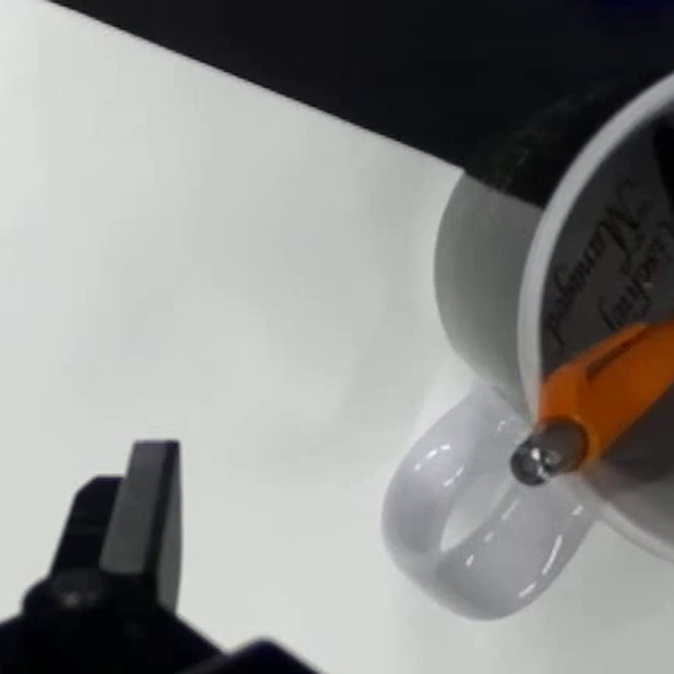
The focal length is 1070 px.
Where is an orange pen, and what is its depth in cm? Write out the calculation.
Location: (612, 383)
Edge pixels: (583, 356), (640, 415)
Span in the image = √((640 - 583)² + (415 - 356)²) = 82 px
Physical span ≈ 1.4 cm
Distance from the camera = focal length · physical span / span in the image = 1070 · 1.4 / 82 = 18.3 cm
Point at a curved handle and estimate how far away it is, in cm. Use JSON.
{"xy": [486, 535], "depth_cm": 19.5}
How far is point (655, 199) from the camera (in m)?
0.250
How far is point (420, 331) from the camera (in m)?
0.271
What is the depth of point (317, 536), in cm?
27.9
